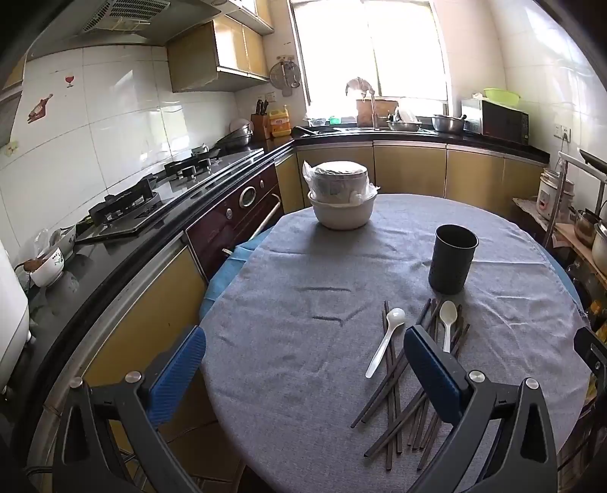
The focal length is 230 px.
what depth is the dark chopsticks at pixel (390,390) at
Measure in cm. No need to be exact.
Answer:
25 centimetres
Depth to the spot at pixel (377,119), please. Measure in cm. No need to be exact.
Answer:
133 centimetres
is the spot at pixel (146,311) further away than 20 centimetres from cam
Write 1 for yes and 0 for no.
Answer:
1
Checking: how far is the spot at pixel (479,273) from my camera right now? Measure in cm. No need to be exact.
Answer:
38 centimetres
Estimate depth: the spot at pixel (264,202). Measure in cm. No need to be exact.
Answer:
80 centimetres
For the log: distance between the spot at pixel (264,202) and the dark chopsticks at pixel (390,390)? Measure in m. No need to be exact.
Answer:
0.71 metres
